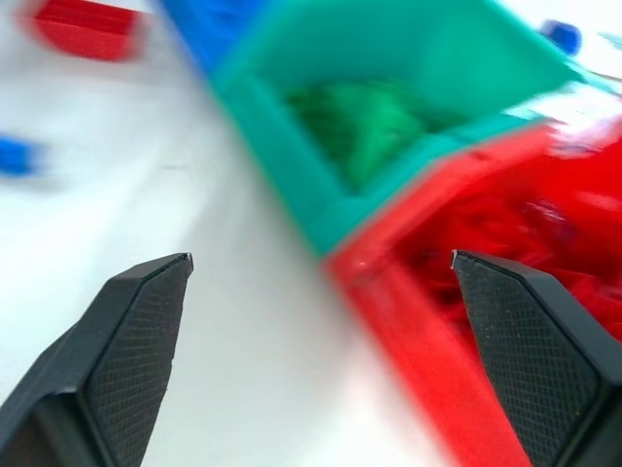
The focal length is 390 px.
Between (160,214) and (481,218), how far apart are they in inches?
6.15

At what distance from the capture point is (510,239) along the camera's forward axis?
171 millimetres

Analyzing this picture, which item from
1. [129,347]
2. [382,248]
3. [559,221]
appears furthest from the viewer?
[559,221]

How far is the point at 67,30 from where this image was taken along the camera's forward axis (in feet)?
0.760

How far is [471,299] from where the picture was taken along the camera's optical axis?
0.306 ft

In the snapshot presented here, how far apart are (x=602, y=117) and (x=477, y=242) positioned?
0.101 meters

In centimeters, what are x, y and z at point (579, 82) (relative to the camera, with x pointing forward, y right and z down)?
(21.1, 15.2, -8.3)

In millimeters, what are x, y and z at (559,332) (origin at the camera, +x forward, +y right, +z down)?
(63, 42, 17)

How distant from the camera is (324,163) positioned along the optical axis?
0.178 m

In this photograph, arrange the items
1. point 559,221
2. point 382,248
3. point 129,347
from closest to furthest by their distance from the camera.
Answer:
point 129,347 < point 382,248 < point 559,221

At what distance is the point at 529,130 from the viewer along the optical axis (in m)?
0.170

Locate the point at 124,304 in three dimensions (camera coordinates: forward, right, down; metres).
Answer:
(0.067, -0.031, 0.013)

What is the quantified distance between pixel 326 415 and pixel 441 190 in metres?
0.104

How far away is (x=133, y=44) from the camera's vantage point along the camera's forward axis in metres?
0.244

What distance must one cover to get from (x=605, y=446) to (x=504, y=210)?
0.443 ft

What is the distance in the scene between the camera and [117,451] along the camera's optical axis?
0.200ft

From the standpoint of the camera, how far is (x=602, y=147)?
203mm

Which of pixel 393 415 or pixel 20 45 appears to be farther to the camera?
pixel 20 45

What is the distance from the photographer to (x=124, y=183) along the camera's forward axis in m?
0.207

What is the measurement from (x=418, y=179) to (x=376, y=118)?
71mm

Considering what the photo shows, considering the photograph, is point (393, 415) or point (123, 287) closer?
point (123, 287)
